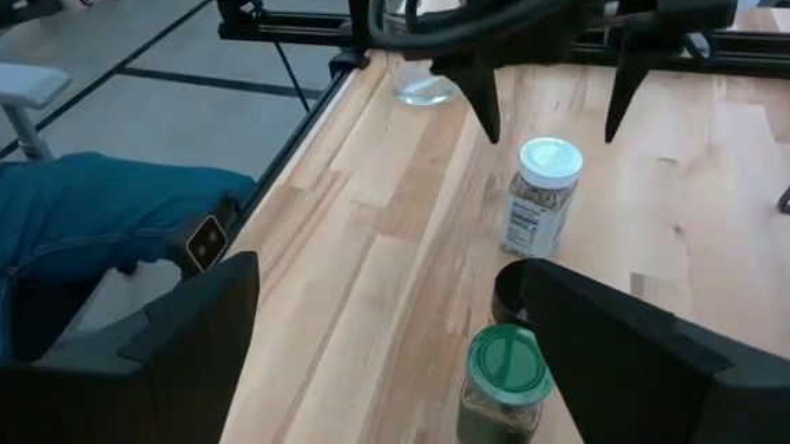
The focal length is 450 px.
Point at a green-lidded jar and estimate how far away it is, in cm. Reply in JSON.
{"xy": [508, 383], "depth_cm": 22.9}
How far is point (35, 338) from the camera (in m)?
0.657
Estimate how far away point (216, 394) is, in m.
0.082
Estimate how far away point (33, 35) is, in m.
3.072
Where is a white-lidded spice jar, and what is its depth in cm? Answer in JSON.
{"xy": [551, 159], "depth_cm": 33.4}
